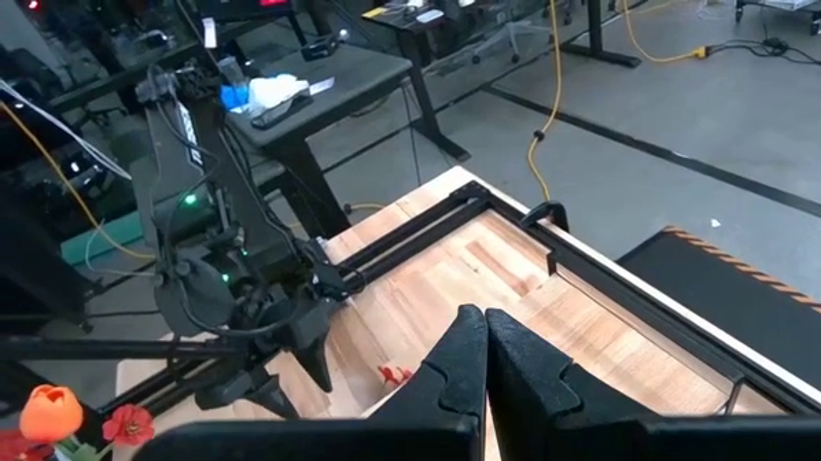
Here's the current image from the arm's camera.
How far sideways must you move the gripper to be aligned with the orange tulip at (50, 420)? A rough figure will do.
left by 30 centimetres
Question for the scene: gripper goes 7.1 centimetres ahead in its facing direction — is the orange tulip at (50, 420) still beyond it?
yes
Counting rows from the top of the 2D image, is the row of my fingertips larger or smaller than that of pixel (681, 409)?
smaller
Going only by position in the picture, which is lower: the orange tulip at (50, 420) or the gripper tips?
the orange tulip at (50, 420)
